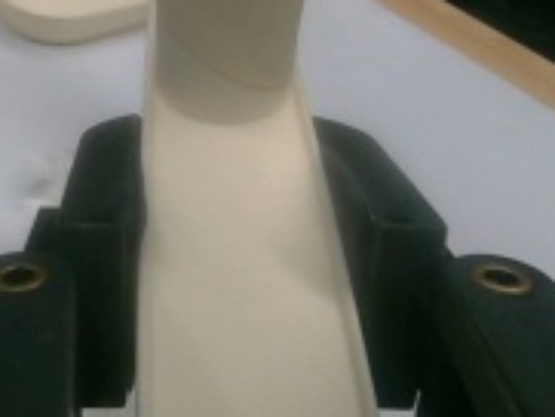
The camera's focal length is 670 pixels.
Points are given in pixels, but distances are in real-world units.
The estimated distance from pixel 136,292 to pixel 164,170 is 2.0 centimeters.
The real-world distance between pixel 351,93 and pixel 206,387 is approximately 32.9 centimeters.
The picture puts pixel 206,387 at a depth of 7.3 centimeters.
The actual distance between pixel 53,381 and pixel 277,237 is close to 3.8 centimeters.
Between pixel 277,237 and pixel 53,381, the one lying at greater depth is pixel 277,237.
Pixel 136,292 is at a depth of 8.0 centimeters.
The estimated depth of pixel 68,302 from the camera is 6.6 centimeters.
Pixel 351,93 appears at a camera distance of 38.7 centimeters.
